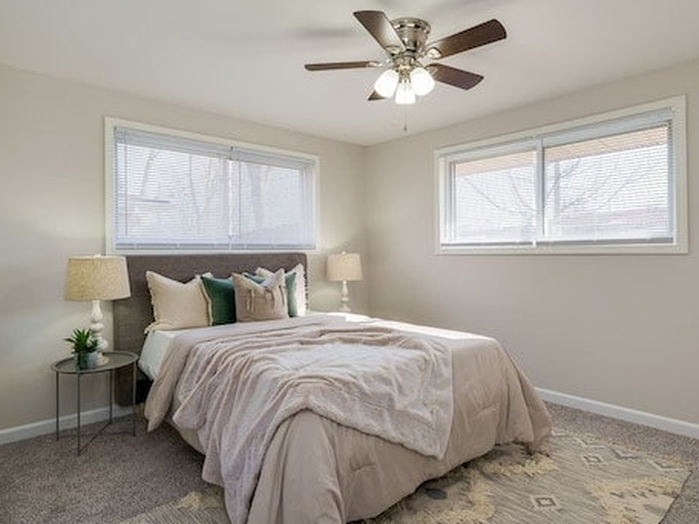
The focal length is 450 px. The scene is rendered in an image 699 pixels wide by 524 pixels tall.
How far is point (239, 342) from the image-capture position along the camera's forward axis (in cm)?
258

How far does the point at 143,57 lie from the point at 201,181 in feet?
4.05

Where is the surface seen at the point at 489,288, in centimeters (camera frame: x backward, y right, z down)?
(-406, 125, 24)

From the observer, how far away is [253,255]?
4.07 metres

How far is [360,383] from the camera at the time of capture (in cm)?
202

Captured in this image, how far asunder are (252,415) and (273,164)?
2898 mm

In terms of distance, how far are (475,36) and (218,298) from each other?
246cm

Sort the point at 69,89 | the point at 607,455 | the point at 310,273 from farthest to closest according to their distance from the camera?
the point at 310,273, the point at 69,89, the point at 607,455

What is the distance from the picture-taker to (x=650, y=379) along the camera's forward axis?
317 cm

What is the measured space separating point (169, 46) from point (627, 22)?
2.60 metres

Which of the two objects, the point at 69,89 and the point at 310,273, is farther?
the point at 310,273

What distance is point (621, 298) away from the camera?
329 centimetres

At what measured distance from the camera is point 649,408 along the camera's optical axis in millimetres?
3187

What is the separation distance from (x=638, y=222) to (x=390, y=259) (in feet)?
7.78

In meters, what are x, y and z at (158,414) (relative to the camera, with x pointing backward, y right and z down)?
(-2.69, -1.11, 0.89)

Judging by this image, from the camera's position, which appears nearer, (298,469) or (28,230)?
(298,469)

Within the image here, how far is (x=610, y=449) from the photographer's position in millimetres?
2788

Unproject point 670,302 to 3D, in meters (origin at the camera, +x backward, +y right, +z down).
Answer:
(-3.07, 2.17, 0.27)

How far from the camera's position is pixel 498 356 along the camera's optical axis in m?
2.65

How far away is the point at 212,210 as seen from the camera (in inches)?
157

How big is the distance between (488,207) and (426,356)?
222cm

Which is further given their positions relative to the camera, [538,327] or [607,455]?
[538,327]

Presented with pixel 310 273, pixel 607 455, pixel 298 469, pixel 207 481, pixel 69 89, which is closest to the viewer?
pixel 298 469
